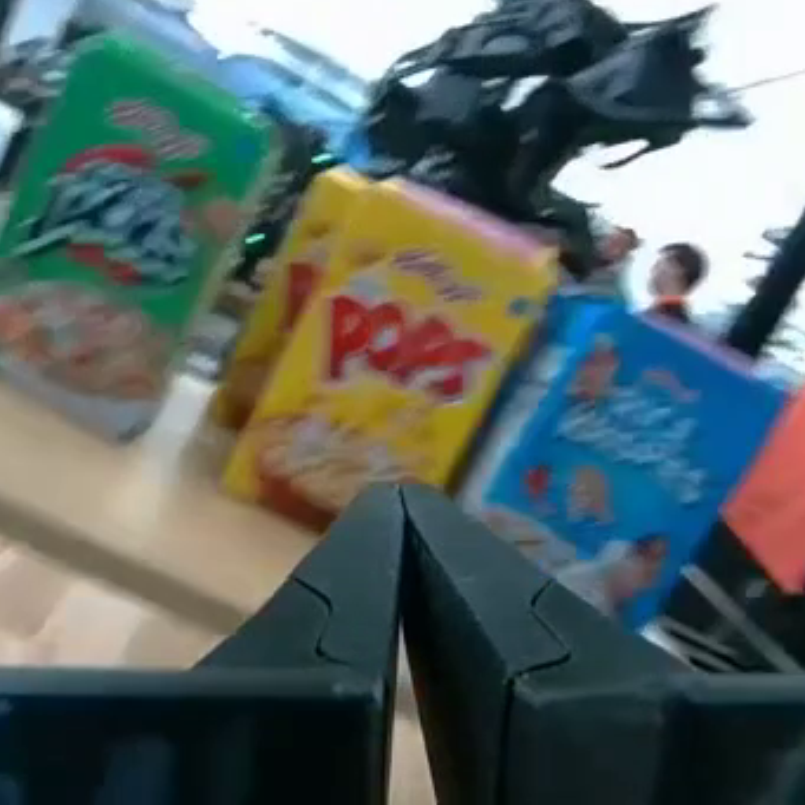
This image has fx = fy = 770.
Should the operator aim the camera further right or left to frame the green cereal box at (x=149, y=156) in the middle?
Left.
To centre the green cereal box at (x=149, y=156), which direction would be counterproductive to pan, right or left?
Right.
